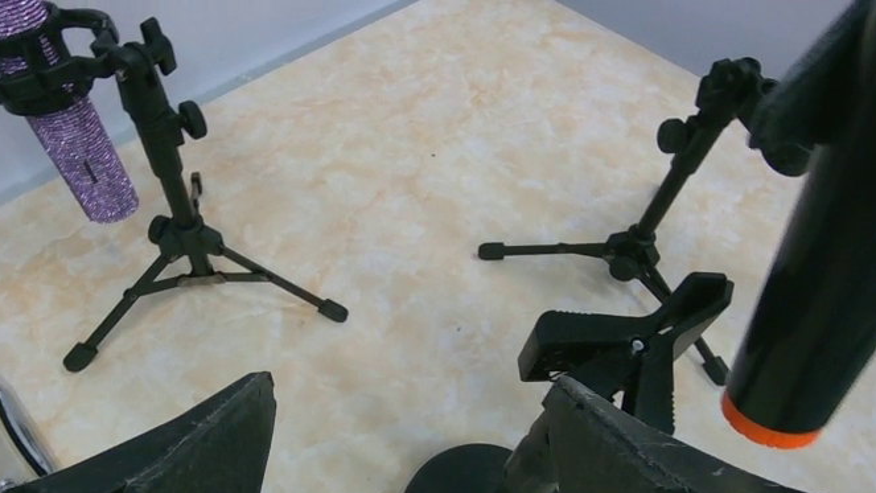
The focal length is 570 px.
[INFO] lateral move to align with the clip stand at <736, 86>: Right 19.1 cm
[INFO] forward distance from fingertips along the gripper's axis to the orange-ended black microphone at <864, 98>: 3.8 cm
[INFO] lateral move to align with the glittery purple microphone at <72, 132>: Left 20.3 cm
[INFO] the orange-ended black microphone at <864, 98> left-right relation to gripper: Right
